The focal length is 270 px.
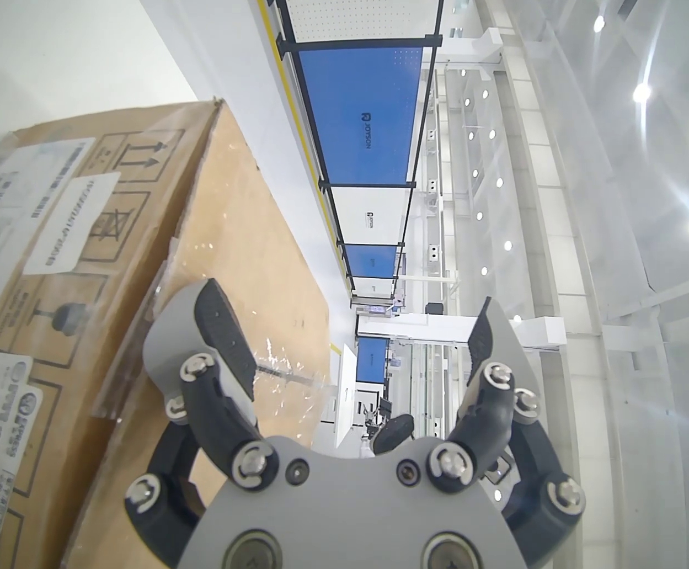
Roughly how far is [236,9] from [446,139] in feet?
22.921

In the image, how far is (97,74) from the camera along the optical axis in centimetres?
20.9

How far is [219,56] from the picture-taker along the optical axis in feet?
4.210

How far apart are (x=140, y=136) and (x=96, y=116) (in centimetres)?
4.5

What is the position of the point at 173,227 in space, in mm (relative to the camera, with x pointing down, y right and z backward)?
(-23, -69, -107)

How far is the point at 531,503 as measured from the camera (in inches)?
2.33

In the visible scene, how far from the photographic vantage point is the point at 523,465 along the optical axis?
0.069 meters

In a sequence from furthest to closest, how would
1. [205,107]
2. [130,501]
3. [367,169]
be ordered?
[367,169], [205,107], [130,501]

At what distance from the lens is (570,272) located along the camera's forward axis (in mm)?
4374

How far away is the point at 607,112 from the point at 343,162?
447.2cm

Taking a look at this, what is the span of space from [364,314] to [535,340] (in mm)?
3697

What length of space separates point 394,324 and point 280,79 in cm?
545.2

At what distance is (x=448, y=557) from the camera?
4.5 centimetres

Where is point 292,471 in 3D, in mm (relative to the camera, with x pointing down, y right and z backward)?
(44, -12, -60)

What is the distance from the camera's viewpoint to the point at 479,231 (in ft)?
21.076

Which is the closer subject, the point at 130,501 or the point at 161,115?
the point at 130,501

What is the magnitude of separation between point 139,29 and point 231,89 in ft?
4.852

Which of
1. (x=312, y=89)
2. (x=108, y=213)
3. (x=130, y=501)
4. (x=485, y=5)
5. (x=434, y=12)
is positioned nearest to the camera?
(x=130, y=501)

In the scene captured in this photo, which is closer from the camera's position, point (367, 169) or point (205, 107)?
point (205, 107)

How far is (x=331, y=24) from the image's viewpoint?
1.721 metres

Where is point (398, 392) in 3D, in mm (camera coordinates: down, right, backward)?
(2896, 1436, -6947)

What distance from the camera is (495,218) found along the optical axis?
5.766 meters

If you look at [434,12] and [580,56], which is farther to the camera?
[580,56]
